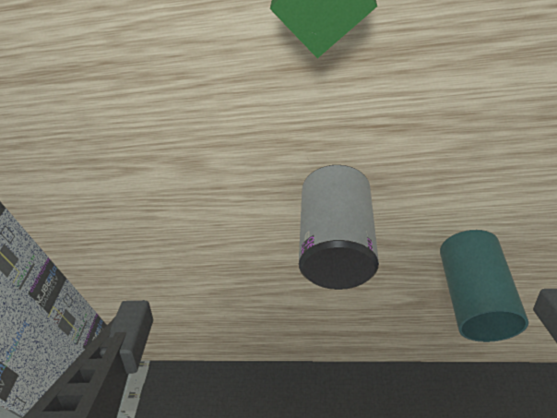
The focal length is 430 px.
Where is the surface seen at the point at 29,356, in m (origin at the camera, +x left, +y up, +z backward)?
(0.406, -0.240, -0.689)

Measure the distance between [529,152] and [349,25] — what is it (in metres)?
0.253

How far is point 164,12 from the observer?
1.128 feet

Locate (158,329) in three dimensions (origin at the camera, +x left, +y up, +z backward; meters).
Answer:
(0.210, -0.211, -0.739)

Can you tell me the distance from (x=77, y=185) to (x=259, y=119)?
23.8 centimetres

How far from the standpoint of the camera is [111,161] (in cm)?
46.3

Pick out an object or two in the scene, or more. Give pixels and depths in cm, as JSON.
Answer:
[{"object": "block", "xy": [322, 1], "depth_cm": 26.5}, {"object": "can", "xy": [337, 229], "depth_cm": 37.8}, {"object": "mug", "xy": [481, 287], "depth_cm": 44.9}]

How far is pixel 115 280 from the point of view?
63.4 cm

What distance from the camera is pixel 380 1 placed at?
326mm

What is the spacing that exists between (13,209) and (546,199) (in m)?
0.626

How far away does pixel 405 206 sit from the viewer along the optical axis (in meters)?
0.481

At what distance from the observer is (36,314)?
711mm

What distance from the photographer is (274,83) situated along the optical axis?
38.2cm

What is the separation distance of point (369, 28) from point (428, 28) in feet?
0.152

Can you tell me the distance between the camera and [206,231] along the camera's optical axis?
1.763 feet
